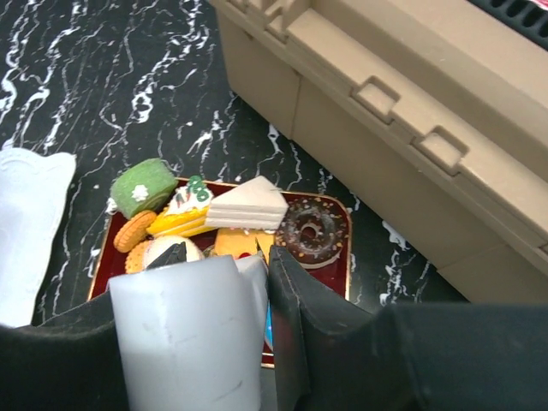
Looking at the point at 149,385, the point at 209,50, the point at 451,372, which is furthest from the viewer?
the point at 209,50

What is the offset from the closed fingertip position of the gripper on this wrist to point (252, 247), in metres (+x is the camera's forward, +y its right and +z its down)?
(0.205, -0.002, 0.020)

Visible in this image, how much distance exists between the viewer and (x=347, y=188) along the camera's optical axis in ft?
1.343

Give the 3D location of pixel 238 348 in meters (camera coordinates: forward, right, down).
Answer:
(0.091, -0.009, 0.036)

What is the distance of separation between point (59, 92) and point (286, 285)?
45.5 centimetres

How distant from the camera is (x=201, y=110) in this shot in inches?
17.09

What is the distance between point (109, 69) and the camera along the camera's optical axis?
0.448m

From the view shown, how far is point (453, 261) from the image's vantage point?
0.337 m

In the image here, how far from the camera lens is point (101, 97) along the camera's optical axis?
0.433 m

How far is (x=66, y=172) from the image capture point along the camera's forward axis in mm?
371

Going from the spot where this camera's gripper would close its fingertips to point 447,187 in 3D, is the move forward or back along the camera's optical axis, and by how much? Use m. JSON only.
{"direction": "forward", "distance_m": 0.089}

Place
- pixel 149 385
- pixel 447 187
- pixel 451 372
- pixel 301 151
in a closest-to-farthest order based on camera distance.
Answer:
pixel 451 372, pixel 149 385, pixel 447 187, pixel 301 151

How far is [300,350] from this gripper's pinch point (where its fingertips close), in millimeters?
84

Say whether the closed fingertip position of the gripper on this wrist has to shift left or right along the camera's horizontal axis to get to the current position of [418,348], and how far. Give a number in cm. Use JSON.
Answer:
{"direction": "right", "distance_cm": 3.2}

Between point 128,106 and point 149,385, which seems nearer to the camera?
point 149,385

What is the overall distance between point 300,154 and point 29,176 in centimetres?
29.3

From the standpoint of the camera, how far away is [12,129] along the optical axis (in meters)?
0.411

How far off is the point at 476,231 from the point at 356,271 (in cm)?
12.8

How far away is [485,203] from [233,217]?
196 millimetres

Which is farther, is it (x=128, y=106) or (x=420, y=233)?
(x=128, y=106)

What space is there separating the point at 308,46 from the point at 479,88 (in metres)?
0.102

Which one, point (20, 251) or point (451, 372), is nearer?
point (451, 372)

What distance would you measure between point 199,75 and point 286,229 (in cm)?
23.0

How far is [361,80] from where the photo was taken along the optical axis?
0.231 metres

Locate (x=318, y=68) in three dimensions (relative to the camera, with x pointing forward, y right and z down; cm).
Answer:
(24.9, 2.9, -9.1)

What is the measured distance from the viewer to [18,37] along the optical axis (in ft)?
1.506

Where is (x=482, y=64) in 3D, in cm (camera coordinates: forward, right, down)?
(19.8, 10.7, -7.2)
